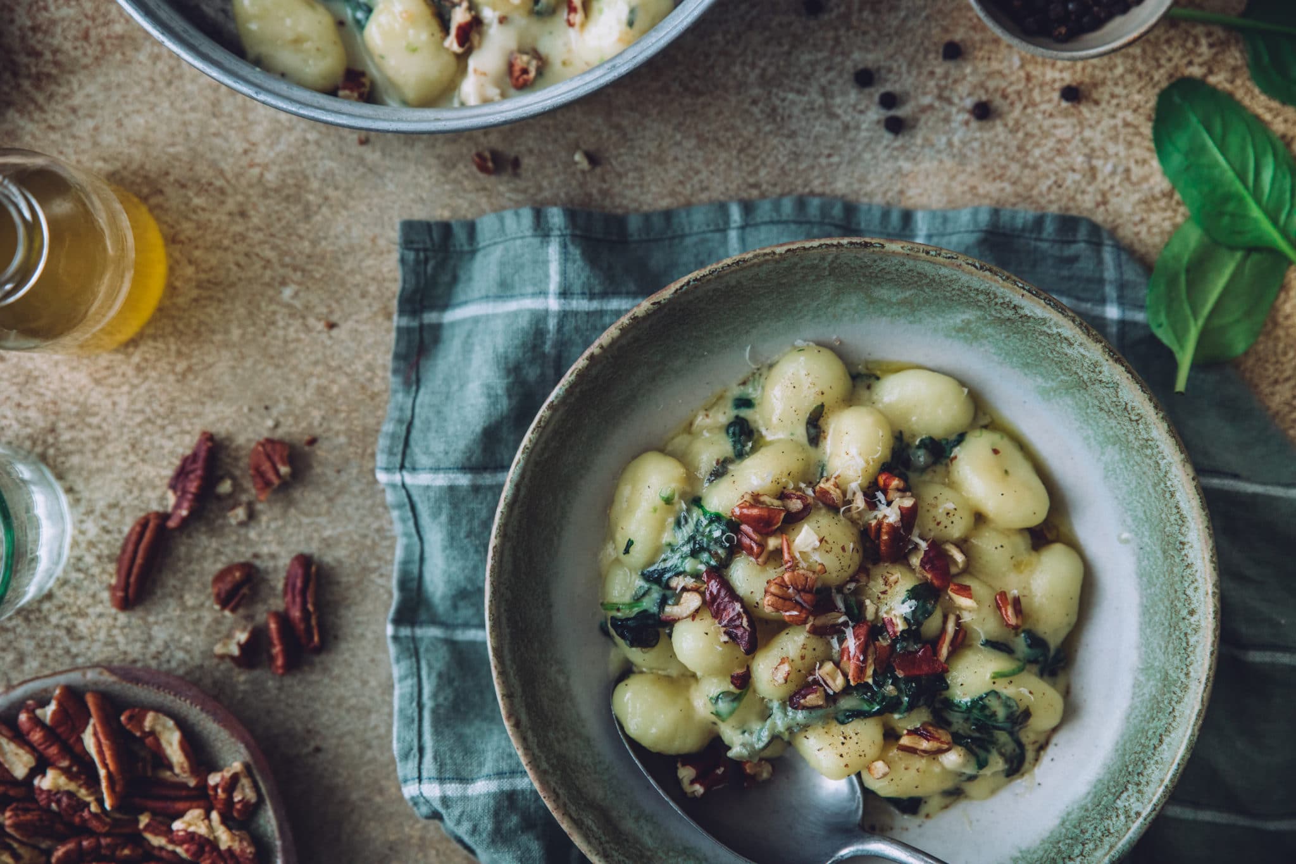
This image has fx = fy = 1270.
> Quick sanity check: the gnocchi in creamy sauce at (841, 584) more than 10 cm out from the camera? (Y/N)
Y.
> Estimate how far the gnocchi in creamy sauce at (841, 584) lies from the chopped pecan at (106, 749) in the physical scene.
21.5 cm.
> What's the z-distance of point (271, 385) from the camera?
38.7 cm.
